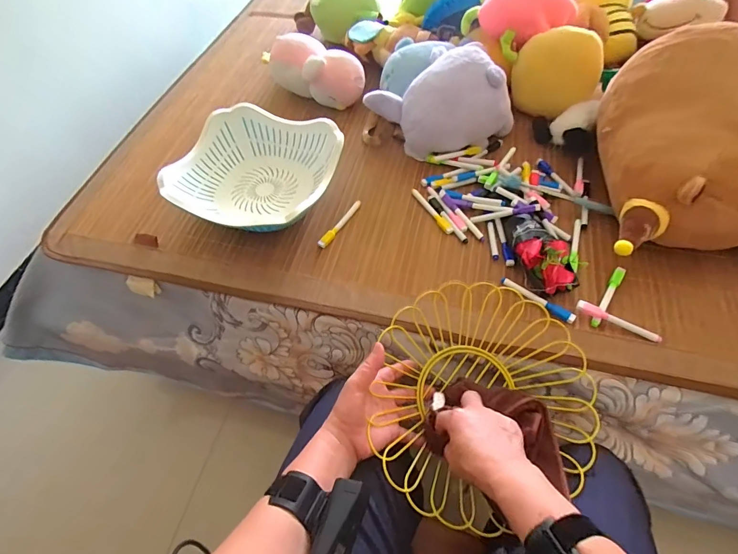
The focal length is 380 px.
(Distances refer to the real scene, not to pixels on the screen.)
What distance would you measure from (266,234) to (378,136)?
31.6 cm

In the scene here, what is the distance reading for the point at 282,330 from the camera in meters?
0.61

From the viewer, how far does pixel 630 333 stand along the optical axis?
0.53 meters

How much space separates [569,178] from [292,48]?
24.05 inches

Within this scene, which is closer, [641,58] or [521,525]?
[521,525]

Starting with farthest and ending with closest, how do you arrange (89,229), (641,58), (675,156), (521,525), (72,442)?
(72,442) > (89,229) > (641,58) > (675,156) > (521,525)

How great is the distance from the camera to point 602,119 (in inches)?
24.89

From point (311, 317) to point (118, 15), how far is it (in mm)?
1460

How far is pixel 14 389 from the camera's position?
103.8 cm

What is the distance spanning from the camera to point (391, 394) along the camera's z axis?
0.50 meters

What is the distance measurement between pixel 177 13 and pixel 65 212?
1.32 metres

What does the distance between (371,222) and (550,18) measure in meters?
0.52

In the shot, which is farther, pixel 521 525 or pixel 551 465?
pixel 551 465

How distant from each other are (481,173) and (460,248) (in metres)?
0.16

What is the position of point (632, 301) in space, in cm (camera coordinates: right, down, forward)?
(39.0, 3.6, 56.1)

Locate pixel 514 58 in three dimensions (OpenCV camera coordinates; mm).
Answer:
(284, -426, 742)

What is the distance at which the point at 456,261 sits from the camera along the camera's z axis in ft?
1.99

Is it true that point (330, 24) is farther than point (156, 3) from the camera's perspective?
No

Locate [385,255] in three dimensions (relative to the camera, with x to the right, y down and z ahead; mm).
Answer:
(27, -35, 619)

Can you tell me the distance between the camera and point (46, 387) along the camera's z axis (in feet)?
3.57

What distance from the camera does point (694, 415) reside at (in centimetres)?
50.5

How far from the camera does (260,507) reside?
1.163 feet

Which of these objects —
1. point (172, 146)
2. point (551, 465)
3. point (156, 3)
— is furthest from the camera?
point (156, 3)
